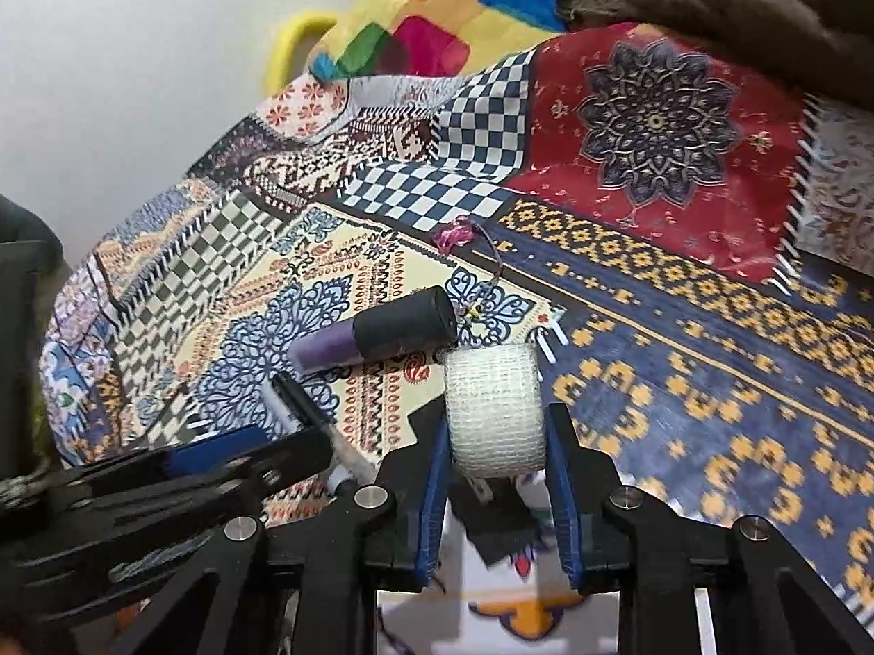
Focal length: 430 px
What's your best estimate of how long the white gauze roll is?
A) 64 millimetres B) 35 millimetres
B)
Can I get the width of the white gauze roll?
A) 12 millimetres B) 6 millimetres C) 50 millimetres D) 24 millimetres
D)
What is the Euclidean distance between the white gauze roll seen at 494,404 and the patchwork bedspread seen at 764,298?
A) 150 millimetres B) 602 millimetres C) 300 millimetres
A)
